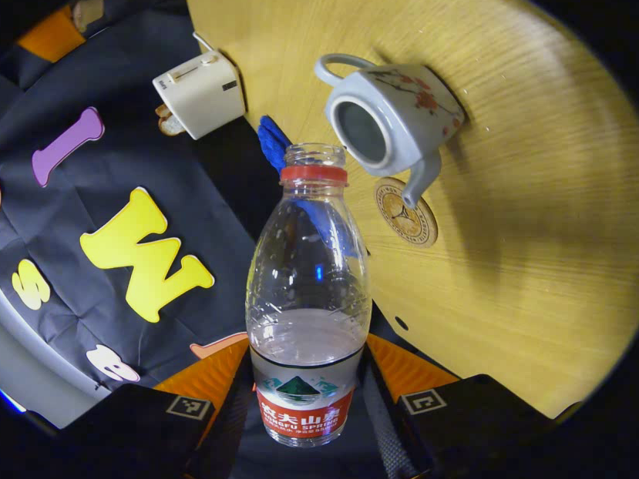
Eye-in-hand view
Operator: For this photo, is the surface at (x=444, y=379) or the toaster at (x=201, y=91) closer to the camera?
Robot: The surface at (x=444, y=379)
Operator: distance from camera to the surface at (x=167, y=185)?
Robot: 51.3cm
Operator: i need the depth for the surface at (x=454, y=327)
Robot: 35.1cm
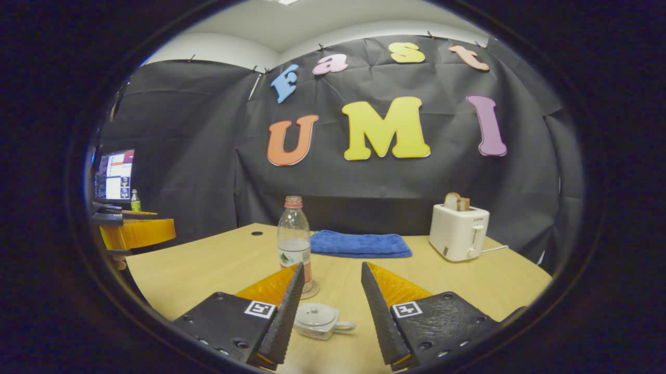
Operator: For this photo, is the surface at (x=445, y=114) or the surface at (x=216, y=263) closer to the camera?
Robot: The surface at (x=216, y=263)
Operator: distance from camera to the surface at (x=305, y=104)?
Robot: 79.5cm
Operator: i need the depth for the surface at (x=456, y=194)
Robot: 42.5cm
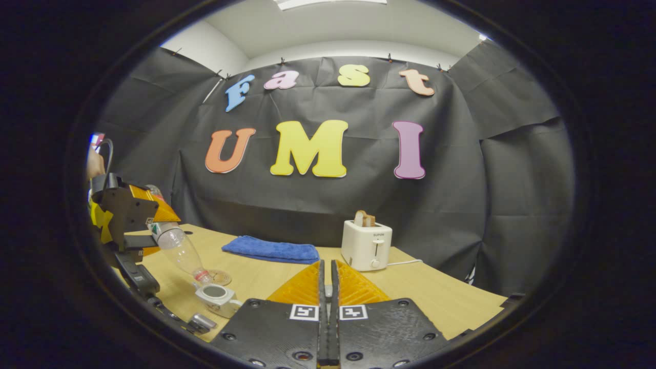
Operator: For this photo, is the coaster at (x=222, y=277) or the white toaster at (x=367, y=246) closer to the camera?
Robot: The coaster
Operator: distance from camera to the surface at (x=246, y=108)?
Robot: 80.8cm
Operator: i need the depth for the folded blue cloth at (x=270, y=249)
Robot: 55.0cm
